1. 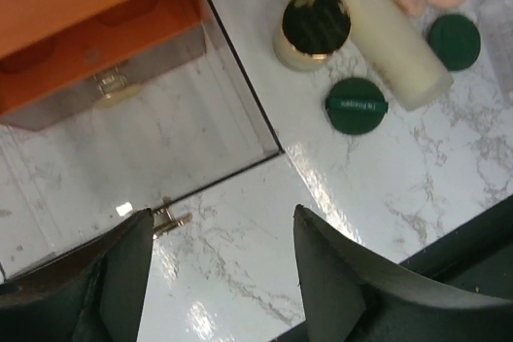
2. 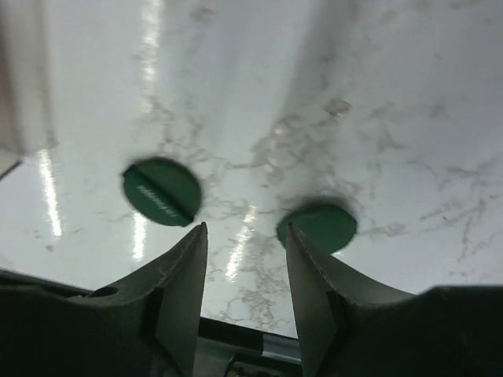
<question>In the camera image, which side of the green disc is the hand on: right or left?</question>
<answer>right</answer>
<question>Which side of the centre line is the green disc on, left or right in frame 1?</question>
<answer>right</answer>
